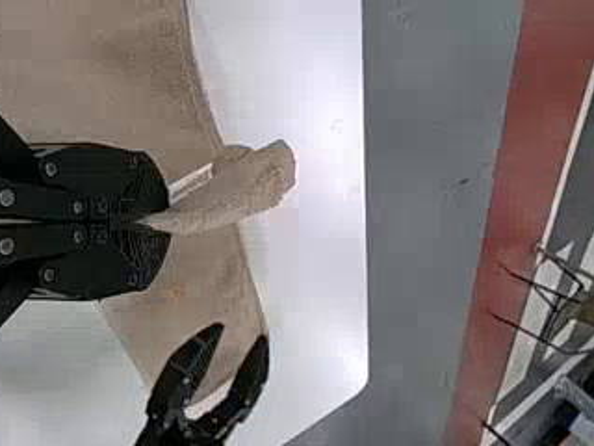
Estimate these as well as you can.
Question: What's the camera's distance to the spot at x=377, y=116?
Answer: 1.63 metres.

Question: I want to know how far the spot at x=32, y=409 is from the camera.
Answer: 0.46 metres.

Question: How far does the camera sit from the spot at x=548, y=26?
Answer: 2.00 metres.

